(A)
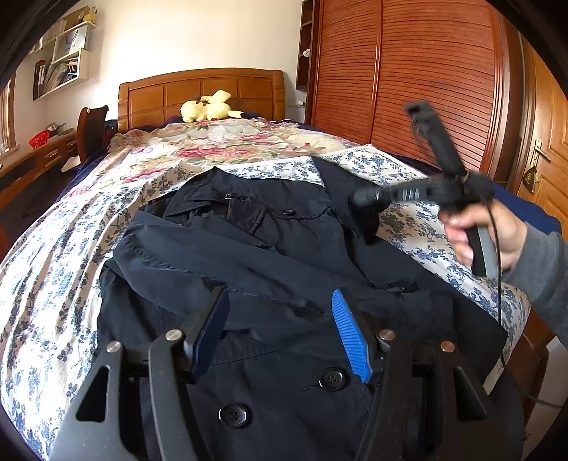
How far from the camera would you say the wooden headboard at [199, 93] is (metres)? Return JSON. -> {"result_m": 1.404}
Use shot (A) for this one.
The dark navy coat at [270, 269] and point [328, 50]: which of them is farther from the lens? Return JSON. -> {"result": "point [328, 50]"}
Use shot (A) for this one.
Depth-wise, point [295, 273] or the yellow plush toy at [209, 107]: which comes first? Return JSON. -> {"result": "point [295, 273]"}
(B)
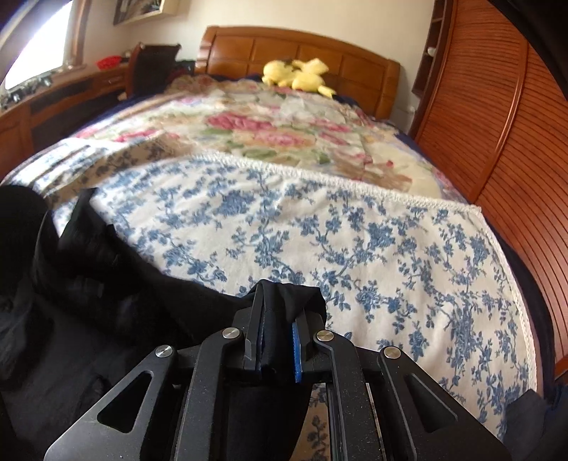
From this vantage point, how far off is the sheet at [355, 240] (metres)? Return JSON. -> {"result_m": 0.298}
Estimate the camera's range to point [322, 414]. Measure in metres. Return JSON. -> {"result_m": 0.133}
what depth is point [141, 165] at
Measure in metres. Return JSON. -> {"result_m": 0.362}
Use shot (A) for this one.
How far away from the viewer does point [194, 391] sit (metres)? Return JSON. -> {"result_m": 0.142}
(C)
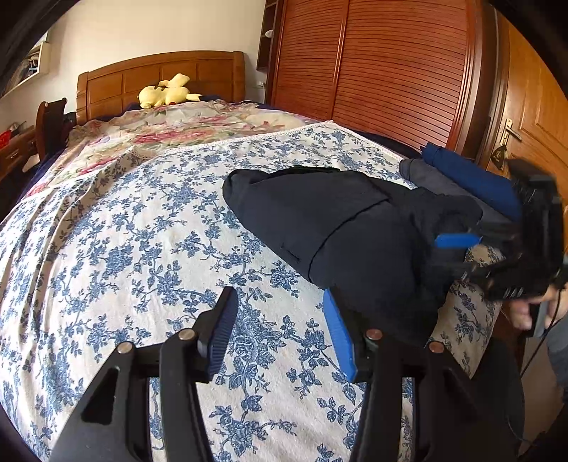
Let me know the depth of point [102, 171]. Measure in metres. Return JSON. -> {"result_m": 0.396}
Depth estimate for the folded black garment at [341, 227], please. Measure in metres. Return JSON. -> {"result_m": 0.216}
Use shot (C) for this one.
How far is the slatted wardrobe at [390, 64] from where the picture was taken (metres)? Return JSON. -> {"result_m": 0.646}
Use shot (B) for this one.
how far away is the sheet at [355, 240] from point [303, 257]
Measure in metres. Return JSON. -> {"result_m": 0.088}
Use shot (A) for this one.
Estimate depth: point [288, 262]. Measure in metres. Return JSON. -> {"result_m": 0.290}
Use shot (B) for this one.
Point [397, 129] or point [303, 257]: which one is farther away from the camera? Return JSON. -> {"result": "point [397, 129]"}
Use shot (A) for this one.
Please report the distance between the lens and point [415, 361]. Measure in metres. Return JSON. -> {"result_m": 0.062}
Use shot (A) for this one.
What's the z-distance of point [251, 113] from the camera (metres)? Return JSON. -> {"result_m": 1.484}
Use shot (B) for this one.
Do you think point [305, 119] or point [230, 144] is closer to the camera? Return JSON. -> {"result": "point [230, 144]"}
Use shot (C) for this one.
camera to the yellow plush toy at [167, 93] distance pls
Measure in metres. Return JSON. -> {"result_m": 1.152}
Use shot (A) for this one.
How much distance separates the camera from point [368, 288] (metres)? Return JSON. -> {"result_m": 0.245}
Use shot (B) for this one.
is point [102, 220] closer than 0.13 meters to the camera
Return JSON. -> {"result": false}
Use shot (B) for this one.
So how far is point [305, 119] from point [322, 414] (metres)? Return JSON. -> {"result_m": 0.962}
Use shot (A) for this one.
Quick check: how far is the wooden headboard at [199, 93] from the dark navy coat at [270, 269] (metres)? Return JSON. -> {"result_m": 1.774}
